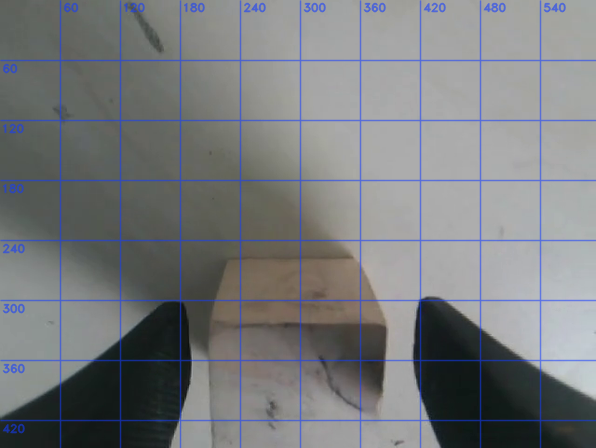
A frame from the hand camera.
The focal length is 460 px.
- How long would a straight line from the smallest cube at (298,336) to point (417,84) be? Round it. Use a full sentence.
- Going straight from the smallest cube at (298,336) to point (417,84) covers 0.07 metres.
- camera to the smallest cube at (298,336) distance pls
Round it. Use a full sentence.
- The distance between the lens and the smallest cube at (298,336) is 0.10 metres.
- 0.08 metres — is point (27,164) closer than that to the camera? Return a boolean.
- False
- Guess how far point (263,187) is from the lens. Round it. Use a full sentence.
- The camera is separated from point (263,187) by 0.13 metres.
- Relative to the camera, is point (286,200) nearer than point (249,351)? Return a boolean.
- False
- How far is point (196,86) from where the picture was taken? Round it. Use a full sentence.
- The depth of point (196,86) is 0.13 metres.
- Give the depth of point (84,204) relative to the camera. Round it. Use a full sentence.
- The distance from the camera to point (84,204) is 0.13 metres.
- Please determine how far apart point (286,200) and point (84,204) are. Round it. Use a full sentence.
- Between point (286,200) and point (84,204), the distance is 0.06 metres.
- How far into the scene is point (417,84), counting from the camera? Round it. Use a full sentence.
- In camera coordinates, point (417,84) has a depth of 0.13 metres.
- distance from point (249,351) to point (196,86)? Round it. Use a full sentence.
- The actual distance between point (249,351) and point (196,86) is close to 0.07 metres.
